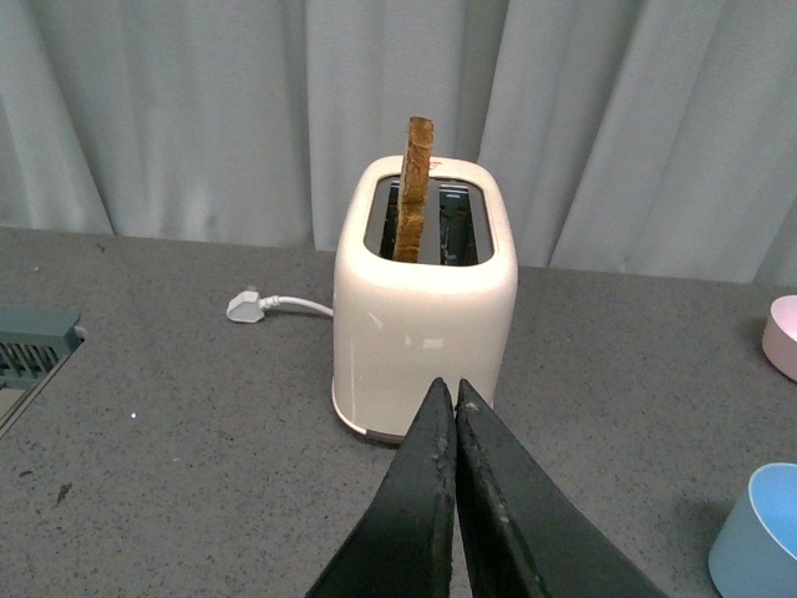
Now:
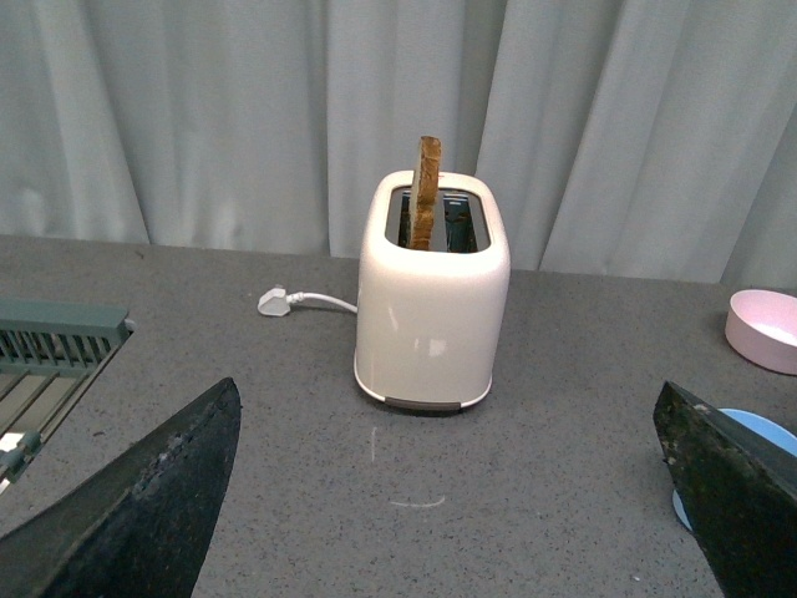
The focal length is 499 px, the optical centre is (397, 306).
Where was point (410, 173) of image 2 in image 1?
[399, 161]
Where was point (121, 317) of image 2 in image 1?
[71, 323]
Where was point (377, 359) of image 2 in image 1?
[356, 387]
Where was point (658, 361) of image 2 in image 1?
[685, 380]
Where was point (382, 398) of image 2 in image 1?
[363, 430]
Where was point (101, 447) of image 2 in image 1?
[26, 491]
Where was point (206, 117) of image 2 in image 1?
[168, 91]
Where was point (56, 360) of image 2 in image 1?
[1, 369]
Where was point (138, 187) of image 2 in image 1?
[98, 171]
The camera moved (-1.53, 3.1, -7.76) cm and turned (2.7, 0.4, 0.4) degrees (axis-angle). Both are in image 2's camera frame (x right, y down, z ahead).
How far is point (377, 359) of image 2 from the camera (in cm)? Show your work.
Same point in image 1: (356, 387)
Lens distortion: small
Without the rotation = (356, 387) rotated by (-2.7, -0.4, -0.4) degrees = (353, 412)
Shift in y = 412 - 359 = 53 px
Pixels from centre = 412 - 306 = 106 px
Depth = (focal length * move down - pixels from centre * move ahead) / shift = (499 * 3.1 - 106 * (-7.76)) / 53 = (1546.9 - (-822.56)) / 53 = 2369.46 / 53 = 44.7 cm
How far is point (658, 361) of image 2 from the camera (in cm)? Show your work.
Same point in image 1: (685, 380)
Lens distortion: small
Without the rotation = (685, 380) rotated by (-2.7, -0.4, -0.4) degrees = (683, 402)
Shift in y = 402 - 361 = 41 px
Pixels from centre = 402 - 306 = 96 px
Depth = (focal length * move down - pixels from centre * move ahead) / shift = (499 * 3.1 - 96 * (-7.76)) / 41 = (1546.9 - (-744.96)) / 41 = 2291.86 / 41 = 55.9 cm
